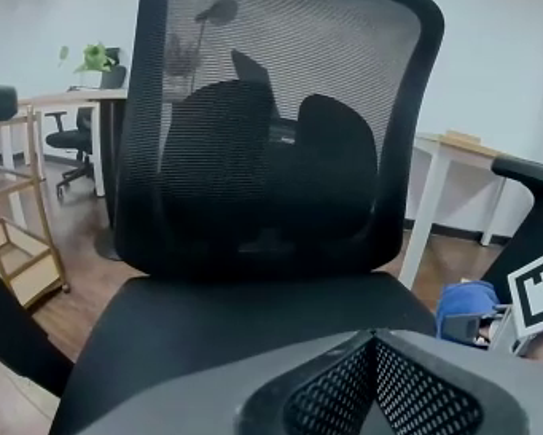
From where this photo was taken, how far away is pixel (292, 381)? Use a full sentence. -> Seen from the camera, pixel (292, 381) lies at a depth of 67 mm.
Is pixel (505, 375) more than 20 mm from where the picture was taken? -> yes
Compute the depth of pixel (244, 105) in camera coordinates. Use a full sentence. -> From where the picture was taken, pixel (244, 105) is about 329 mm away.
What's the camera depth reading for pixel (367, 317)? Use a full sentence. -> From the lens, pixel (367, 317) is about 321 mm away.
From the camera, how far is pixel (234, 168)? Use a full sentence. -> The picture puts pixel (234, 168) at a depth of 347 mm.
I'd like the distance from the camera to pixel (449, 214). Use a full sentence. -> The z-distance from the camera to pixel (449, 214) is 1489 mm.
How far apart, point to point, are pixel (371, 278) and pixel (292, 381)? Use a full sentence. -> A string stretched from pixel (371, 278) to pixel (292, 381) would measure 395 mm.
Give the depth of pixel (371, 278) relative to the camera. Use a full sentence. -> Pixel (371, 278) is at a depth of 413 mm.
